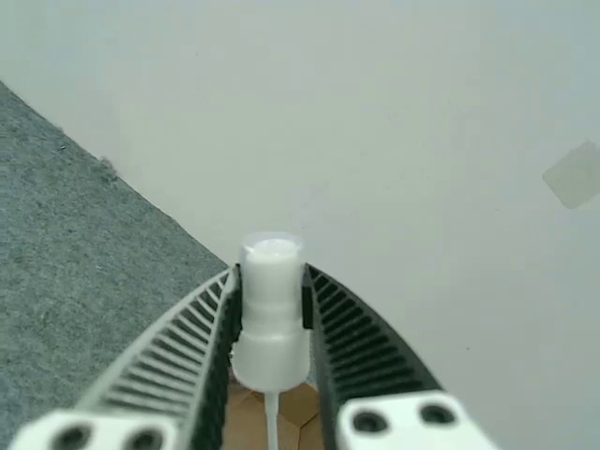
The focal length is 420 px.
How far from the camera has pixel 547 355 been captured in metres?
0.597

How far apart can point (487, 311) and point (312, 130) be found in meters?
0.344

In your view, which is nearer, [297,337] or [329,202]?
[297,337]

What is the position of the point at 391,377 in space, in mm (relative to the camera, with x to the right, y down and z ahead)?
(19, 30, 87)

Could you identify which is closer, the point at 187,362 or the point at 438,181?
the point at 187,362

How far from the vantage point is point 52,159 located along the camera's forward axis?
0.435 meters

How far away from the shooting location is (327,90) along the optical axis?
461mm

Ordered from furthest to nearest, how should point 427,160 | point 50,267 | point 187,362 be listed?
point 427,160
point 50,267
point 187,362

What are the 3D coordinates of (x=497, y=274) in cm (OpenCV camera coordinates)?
(26.0, 5.7, 55.6)

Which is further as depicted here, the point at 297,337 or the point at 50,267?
the point at 50,267

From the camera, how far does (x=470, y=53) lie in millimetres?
452

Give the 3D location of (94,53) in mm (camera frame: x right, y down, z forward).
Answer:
(-226, -195, 470)

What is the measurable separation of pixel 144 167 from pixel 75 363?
0.275 meters

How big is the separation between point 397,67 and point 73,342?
404 mm

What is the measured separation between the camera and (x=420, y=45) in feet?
1.481

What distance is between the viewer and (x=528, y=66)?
1.491ft

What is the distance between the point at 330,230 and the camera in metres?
0.532

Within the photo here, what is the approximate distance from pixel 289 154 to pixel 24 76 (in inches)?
12.15

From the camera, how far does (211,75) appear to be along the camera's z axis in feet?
1.511

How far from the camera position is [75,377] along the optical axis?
0.300 meters

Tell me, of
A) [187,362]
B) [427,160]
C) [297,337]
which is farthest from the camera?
[427,160]

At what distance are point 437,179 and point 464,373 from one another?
310mm

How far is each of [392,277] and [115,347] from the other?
354 mm
